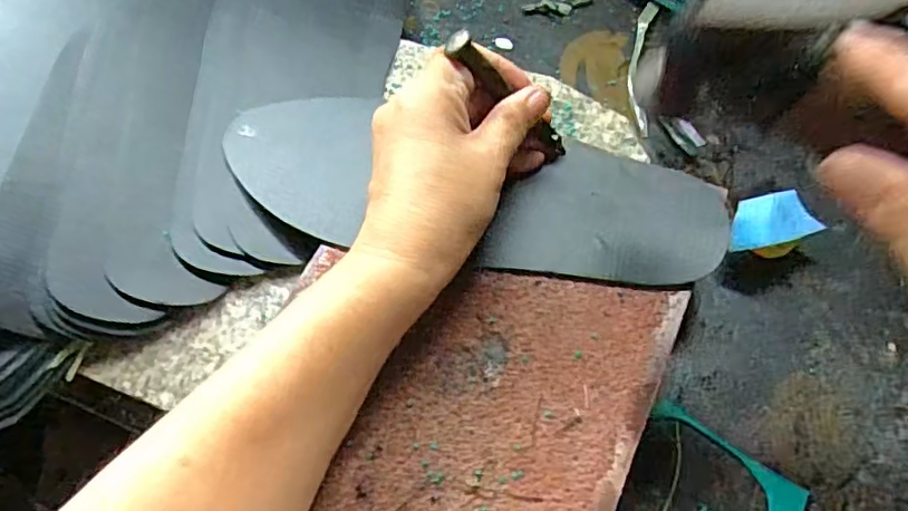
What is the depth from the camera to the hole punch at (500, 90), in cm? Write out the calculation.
Opposite edges: (450, 36), (557, 157)
Real size across the view ≈ 8.1 cm
Apparent size = √((557 − 450)² + (157 − 36)²) = 162 px
Focal length ≈ 640 px
Distance from the camera = focal length × real size / apparent size = 640 × 8.1 / 162 = 32.0 cm
